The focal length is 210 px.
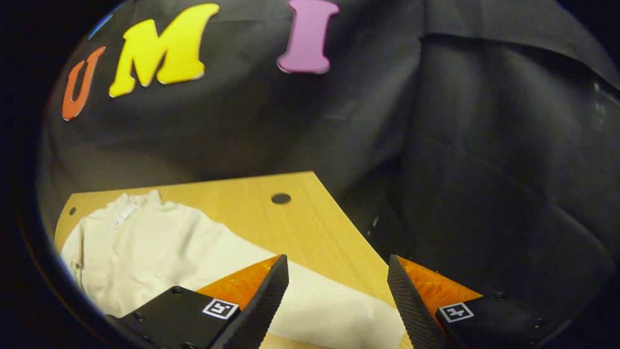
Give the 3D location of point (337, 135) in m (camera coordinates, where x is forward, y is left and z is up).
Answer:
(0.758, -0.102, 0.165)

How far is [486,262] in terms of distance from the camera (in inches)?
15.27

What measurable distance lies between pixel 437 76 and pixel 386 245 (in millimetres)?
898

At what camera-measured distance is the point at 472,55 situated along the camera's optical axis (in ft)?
1.295

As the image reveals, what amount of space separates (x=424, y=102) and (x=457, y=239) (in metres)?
0.589

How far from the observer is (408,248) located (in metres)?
0.760

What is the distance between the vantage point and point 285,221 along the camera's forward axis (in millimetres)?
461

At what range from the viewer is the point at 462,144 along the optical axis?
50.8cm

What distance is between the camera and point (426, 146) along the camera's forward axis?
673 millimetres

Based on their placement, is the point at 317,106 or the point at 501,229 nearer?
the point at 501,229

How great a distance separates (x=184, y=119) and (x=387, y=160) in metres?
0.823

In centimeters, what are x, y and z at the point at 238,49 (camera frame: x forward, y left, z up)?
(52.9, 25.4, 45.7)

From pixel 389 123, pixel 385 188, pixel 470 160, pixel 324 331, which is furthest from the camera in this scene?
pixel 385 188

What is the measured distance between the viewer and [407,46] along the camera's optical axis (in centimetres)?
62.9

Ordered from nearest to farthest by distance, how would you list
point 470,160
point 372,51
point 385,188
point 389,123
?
point 470,160 < point 372,51 < point 389,123 < point 385,188

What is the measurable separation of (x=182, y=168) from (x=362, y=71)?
770mm

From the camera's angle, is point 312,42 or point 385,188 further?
point 385,188

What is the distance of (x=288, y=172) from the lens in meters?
0.783

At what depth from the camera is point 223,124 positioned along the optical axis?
2.085 ft

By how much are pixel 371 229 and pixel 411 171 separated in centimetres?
47.4

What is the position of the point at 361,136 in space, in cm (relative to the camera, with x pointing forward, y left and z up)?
(77.8, -19.8, 17.0)

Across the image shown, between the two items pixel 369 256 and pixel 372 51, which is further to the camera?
pixel 372 51

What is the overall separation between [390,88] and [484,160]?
476mm
